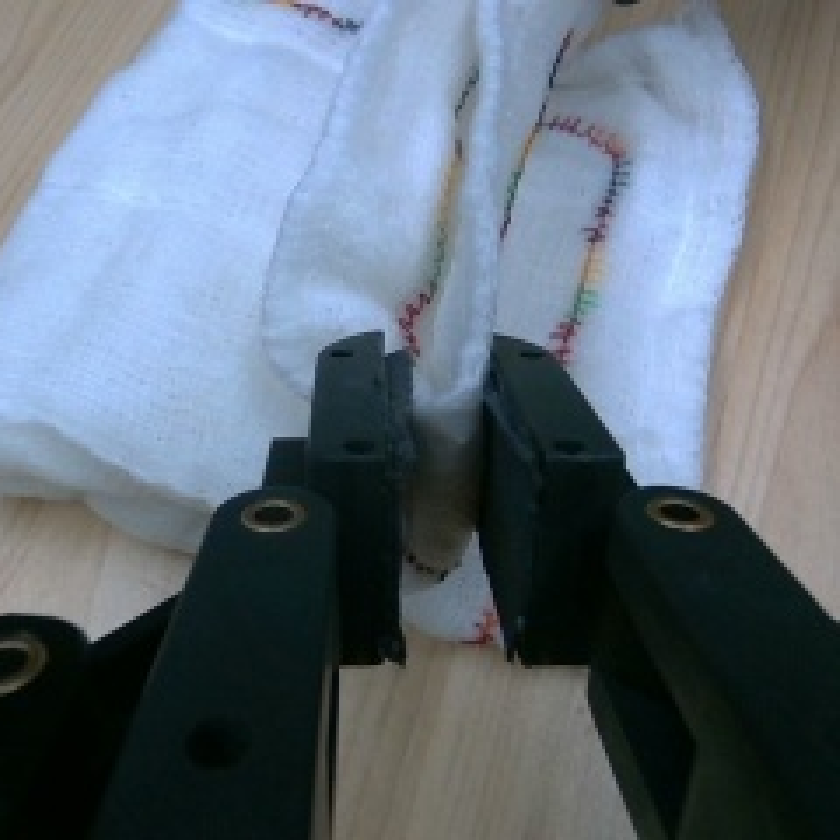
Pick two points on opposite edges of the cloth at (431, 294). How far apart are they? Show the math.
Physical size ≈ 13.1 cm
Opposite edges: (20, 223), (713, 343)
Size in the image = √((713 - 20)² + (343 - 223)²) = 703 px
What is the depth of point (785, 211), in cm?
16.5
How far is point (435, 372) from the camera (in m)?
0.098
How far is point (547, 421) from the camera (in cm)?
8.3
